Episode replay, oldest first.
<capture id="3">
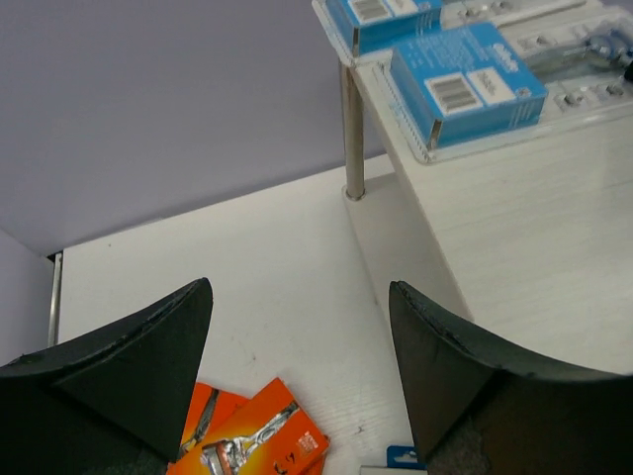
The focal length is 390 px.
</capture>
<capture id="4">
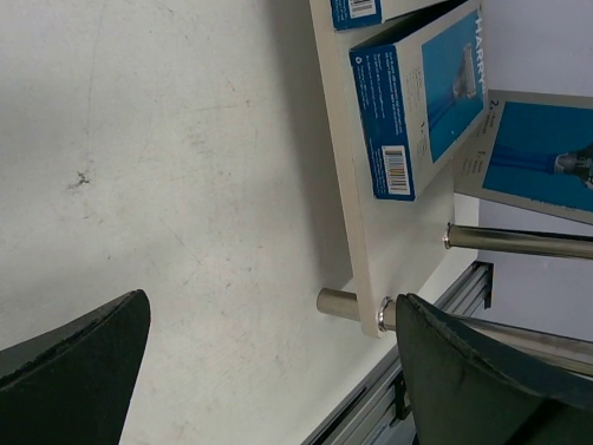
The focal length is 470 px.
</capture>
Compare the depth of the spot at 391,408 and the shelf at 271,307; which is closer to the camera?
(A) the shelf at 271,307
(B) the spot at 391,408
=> (A)
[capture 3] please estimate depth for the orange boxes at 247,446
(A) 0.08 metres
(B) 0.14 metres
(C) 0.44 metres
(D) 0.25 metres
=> (C)
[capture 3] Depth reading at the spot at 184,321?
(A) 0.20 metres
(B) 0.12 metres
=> (B)
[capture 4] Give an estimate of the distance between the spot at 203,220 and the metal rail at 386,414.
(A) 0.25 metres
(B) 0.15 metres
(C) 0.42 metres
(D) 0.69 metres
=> (C)
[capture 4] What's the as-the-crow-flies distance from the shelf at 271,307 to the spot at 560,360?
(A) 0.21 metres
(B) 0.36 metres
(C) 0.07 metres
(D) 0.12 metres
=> (A)
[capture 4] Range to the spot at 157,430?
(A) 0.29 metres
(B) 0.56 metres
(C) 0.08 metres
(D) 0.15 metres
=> (A)
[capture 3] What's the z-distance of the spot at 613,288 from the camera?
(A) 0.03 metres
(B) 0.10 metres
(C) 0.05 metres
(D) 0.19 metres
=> (D)
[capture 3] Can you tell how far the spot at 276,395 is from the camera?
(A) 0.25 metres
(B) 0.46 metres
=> (B)
